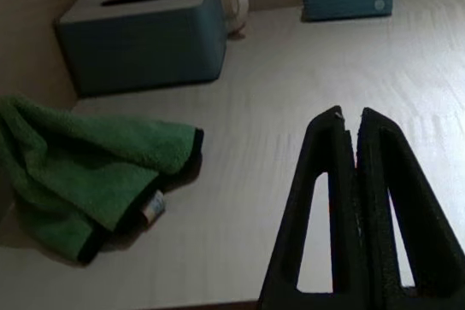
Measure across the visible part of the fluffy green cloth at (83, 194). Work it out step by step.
Real size ~ 10.6 cm
Opposite edges: (73, 259), (97, 116)
Apparent size = sqrt((97 - 73)**2 + (259 - 116)**2) = 145 px
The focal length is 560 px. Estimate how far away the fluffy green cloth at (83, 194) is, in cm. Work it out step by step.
Distance from the camera = focal length * real size / apparent size = 560 * 10.6 / 145 = 40.9 cm
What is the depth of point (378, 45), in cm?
65.2
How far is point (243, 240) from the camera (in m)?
0.404
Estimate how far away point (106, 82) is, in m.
0.608
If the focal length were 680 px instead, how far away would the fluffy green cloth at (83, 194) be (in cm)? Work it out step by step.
Distance from the camera = focal length * real size / apparent size = 680 * 10.6 / 145 = 49.7 cm
